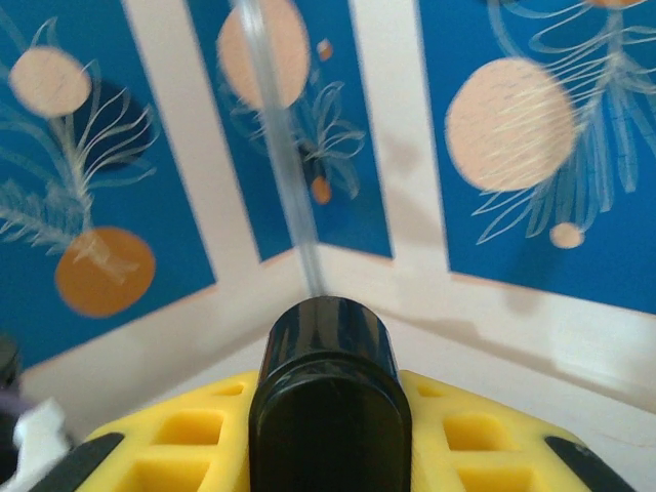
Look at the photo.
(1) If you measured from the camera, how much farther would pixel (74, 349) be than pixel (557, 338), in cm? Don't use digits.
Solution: Fourteen centimetres
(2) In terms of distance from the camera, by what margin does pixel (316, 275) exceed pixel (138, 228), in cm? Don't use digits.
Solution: Twenty-six centimetres
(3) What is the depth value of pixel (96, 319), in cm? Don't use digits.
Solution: Seventy-three centimetres
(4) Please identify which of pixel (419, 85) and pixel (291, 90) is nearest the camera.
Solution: Pixel (419, 85)
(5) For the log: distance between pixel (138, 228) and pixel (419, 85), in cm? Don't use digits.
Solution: Fifty-five centimetres
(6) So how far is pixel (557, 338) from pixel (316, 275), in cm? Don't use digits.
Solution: Fifty-seven centimetres
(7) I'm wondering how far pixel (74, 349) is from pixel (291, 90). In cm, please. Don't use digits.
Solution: Sixty-five centimetres
